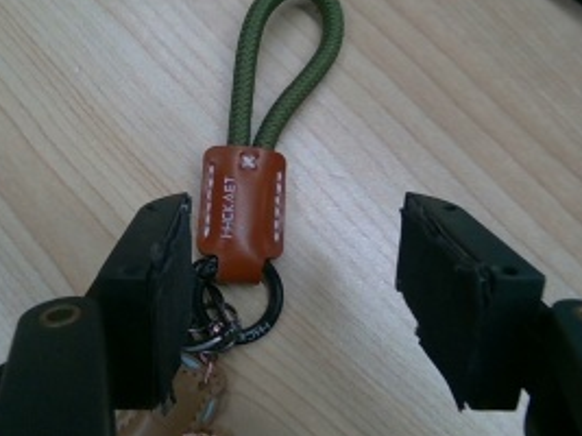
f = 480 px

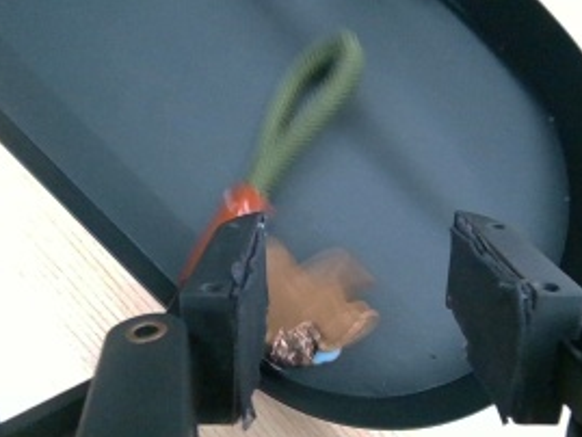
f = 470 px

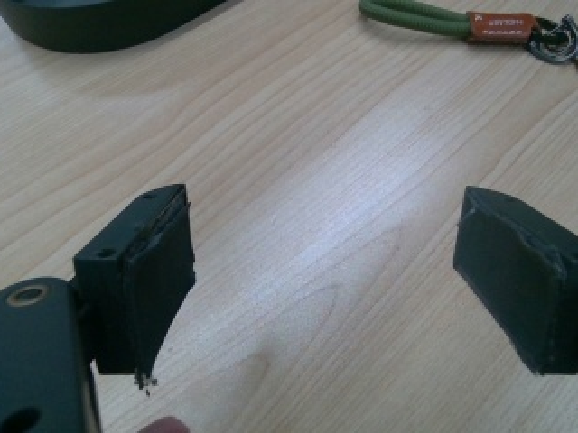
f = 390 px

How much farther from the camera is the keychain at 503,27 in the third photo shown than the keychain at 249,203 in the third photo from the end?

7.7 cm

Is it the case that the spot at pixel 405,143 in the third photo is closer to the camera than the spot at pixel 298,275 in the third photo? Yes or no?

no

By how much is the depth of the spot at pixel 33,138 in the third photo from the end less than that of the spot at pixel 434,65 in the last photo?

7.3 cm

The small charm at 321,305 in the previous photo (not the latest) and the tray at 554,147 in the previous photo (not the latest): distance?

10.7 cm

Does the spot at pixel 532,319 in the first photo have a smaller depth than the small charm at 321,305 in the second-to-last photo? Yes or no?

yes

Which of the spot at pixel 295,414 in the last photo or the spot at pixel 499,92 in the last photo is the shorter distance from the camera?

the spot at pixel 295,414 in the last photo

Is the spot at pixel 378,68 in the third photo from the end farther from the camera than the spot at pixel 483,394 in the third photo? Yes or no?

yes

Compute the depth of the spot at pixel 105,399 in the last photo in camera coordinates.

14.7 cm

